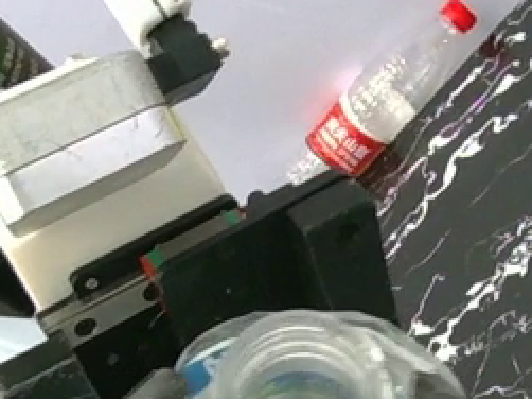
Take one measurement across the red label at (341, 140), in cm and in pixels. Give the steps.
True size ~ 6.0 cm
Endpoints: (321, 122), (368, 164)
Apparent size = sqrt((368 - 321)**2 + (164 - 122)**2) = 63 px
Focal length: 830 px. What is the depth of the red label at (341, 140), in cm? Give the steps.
Depth = focal length * true size / apparent size = 830 * 6.0 / 63 = 79.0 cm
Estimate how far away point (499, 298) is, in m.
0.586
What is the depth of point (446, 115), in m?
0.738
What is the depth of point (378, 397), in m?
0.152
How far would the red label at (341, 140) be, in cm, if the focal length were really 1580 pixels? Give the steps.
Depth = focal length * true size / apparent size = 1580 * 6.0 / 63 = 150.5 cm
